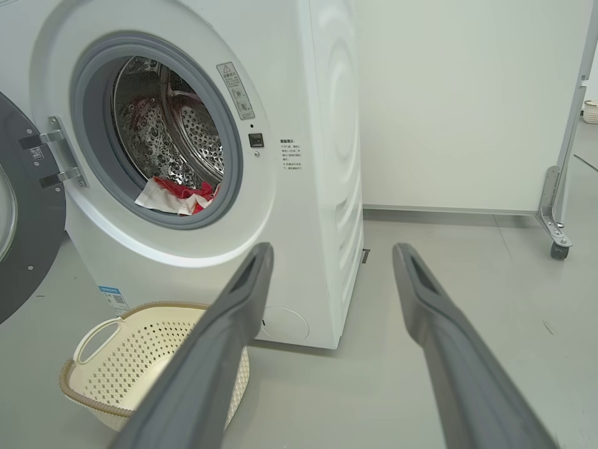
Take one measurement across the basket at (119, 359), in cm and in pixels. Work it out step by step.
Actual size ≈ 23.0 cm
Edges: (86, 407), (159, 302)
Size in pixels = sqrt((159 - 86)^2 + (407 - 302)^2) = 128 px
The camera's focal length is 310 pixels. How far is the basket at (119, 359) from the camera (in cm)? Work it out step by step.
Depth = focal length * actual size / size in pixels = 310 * 23.0 / 128 = 55.7 cm
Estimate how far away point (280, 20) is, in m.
0.36
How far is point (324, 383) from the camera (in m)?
0.62
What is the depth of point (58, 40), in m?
0.47
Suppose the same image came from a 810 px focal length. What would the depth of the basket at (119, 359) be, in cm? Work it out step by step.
Depth = focal length * actual size / size in pixels = 810 * 23.0 / 128 = 145.5 cm
